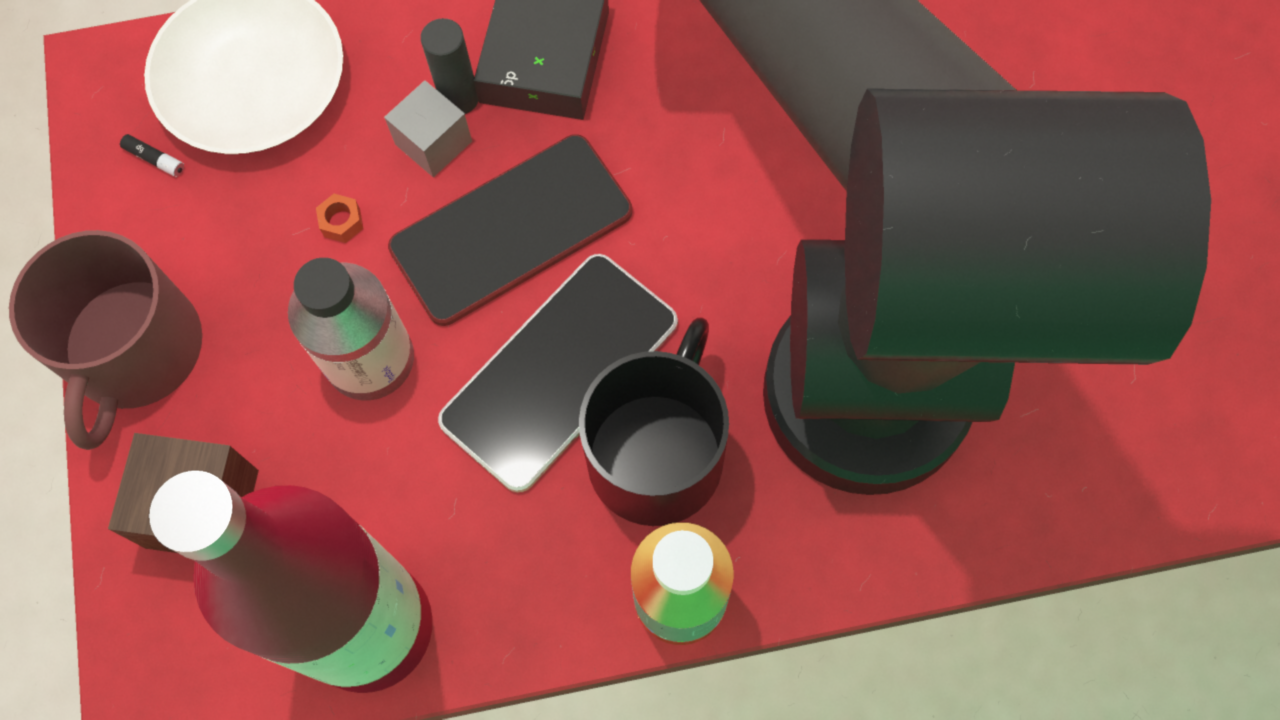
Compute the depth of point <122, 199> in camera coordinates. Give it in mm. 857 millimeters
What distance separates the nut seen at <335, 207> from the camera, in mm? 844 millimeters
How far do you reckon the mug seen at <97, 317> is from the nut seen at <335, 207>, in mm? 163 millimeters
